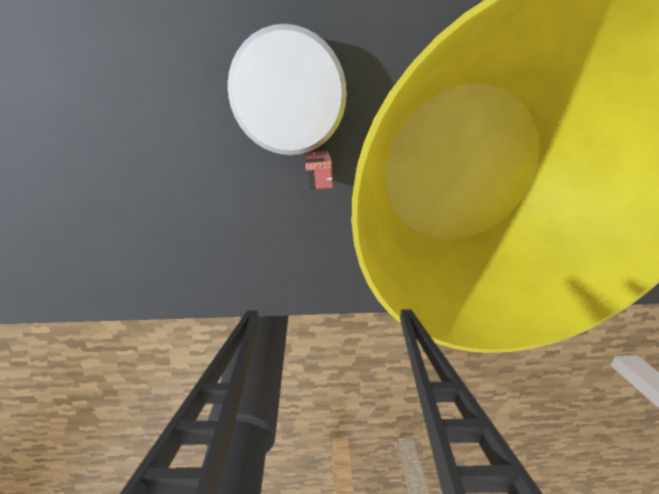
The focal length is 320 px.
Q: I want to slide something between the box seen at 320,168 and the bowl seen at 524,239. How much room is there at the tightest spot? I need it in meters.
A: 0.023
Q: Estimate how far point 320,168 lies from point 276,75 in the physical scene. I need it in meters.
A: 0.070
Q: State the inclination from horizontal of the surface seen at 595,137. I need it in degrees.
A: 66
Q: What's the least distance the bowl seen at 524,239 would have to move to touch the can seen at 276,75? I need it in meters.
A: 0.033
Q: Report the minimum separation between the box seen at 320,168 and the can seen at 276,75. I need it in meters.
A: 0.004
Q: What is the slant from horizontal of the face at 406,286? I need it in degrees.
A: 71
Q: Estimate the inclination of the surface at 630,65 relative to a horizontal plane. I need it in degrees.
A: 72
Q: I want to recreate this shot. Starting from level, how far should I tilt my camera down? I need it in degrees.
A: 65
